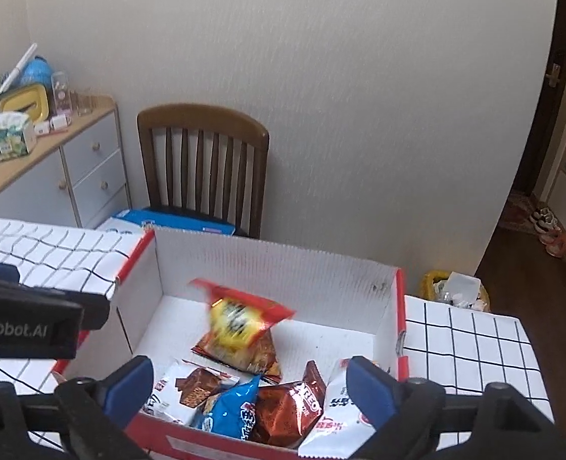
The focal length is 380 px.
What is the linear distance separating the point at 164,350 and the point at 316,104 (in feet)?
2.71

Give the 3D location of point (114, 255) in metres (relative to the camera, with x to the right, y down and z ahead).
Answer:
(-0.238, 0.033, 0.498)

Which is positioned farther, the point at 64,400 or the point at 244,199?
the point at 244,199

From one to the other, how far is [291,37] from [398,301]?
0.82 meters

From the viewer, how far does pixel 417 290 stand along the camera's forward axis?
1324 mm

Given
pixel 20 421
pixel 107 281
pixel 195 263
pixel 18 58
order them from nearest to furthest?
pixel 20 421, pixel 195 263, pixel 107 281, pixel 18 58

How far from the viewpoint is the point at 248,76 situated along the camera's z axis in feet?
3.27

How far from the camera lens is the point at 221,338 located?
351mm

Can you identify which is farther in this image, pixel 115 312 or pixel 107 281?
pixel 107 281

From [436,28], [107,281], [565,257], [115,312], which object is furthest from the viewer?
[565,257]

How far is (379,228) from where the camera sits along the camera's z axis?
1211mm

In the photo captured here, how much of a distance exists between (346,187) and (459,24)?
60.8 centimetres

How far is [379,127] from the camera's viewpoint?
3.371 feet

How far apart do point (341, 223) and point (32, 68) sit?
112.4cm

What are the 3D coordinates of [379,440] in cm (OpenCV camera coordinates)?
(2.0, 4.0, 6.3)

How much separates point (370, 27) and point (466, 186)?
556mm

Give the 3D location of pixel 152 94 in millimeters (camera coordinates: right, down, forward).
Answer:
(-388, -425, 1054)

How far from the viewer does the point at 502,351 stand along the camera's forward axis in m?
0.42

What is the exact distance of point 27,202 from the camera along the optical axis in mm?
733

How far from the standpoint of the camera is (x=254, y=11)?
88.7cm

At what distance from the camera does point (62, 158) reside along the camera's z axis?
0.85 metres

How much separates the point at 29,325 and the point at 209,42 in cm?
101.7

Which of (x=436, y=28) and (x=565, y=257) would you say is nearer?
(x=436, y=28)
